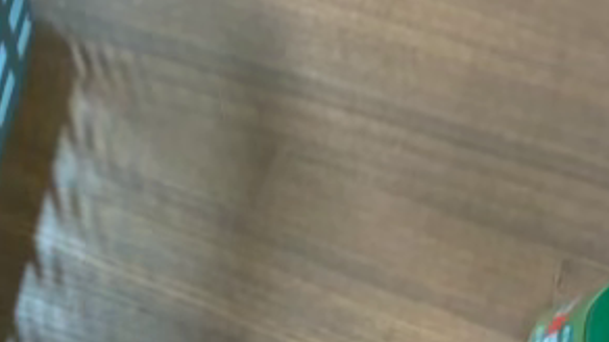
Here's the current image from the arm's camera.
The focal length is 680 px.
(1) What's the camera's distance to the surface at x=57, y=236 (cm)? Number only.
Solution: 33.5
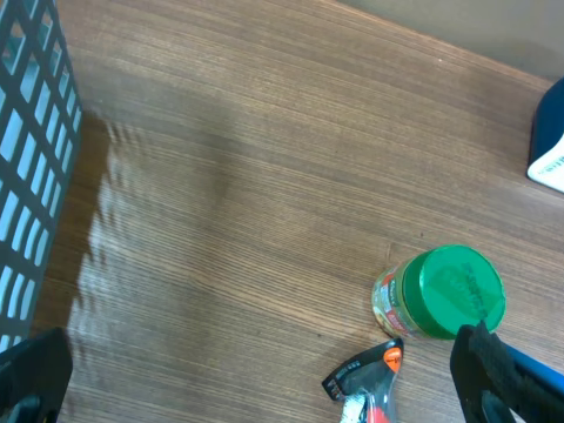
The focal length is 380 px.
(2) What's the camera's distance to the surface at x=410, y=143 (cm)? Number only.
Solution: 41.6
